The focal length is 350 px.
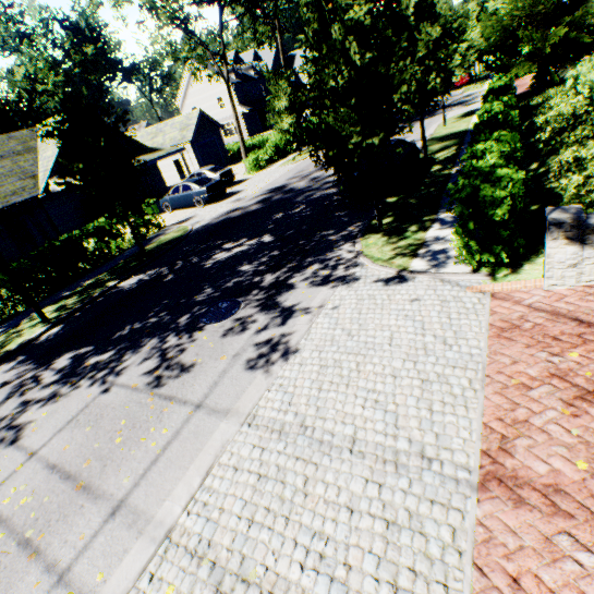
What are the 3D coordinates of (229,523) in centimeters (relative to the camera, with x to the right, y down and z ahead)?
(-82, 272, 417)

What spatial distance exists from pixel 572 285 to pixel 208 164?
117 feet

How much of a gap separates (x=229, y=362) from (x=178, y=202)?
1762 centimetres

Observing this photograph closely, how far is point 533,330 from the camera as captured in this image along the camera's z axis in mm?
5455

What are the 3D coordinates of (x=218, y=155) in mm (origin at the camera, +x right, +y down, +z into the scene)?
(-8453, -15183, 37131)

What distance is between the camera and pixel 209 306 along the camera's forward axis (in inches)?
369

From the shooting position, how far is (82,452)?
593 cm

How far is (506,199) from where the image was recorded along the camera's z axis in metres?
6.62

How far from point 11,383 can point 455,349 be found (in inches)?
413

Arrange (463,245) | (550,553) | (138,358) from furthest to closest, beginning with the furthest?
(138,358), (463,245), (550,553)

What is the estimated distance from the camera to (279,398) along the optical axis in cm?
574

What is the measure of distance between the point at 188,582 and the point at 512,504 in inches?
138

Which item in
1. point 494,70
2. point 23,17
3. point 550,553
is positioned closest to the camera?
point 550,553

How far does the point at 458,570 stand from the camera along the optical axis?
3.30 metres

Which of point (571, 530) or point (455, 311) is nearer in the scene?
point (571, 530)

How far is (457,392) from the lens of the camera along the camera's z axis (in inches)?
195

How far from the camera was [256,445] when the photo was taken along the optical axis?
5.04 m

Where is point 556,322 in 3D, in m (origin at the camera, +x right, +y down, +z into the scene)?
(3.94, 0.38, 5.42)

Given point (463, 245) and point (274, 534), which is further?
point (463, 245)

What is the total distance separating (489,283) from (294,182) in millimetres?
15105

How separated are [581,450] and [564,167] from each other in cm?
833

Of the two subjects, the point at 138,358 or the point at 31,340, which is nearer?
the point at 138,358

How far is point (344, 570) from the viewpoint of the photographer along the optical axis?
11.5ft
